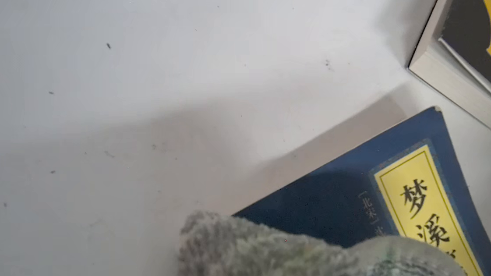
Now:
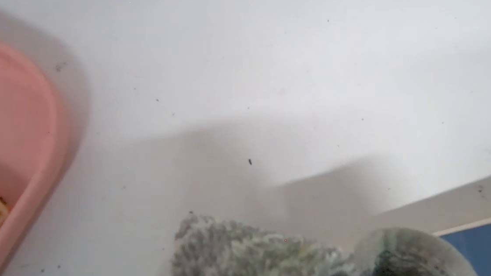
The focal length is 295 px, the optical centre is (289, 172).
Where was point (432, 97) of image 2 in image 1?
out of view
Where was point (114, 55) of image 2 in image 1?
out of view
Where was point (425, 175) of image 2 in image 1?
[278, 52]
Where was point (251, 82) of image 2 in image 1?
out of view
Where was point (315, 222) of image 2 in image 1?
[178, 95]
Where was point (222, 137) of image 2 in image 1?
[79, 24]
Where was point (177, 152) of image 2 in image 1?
[32, 39]
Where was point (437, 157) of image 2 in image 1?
[288, 36]
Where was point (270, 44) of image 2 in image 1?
out of view
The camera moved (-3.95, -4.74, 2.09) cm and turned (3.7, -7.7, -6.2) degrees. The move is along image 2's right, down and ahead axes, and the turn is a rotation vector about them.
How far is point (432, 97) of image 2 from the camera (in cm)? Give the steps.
Match in image 1: out of view, so can't triangulate
Estimated depth ≈ 13.7 cm
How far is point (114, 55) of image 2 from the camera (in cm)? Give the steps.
Match in image 1: out of view, so can't triangulate
Estimated depth ≈ 12.7 cm
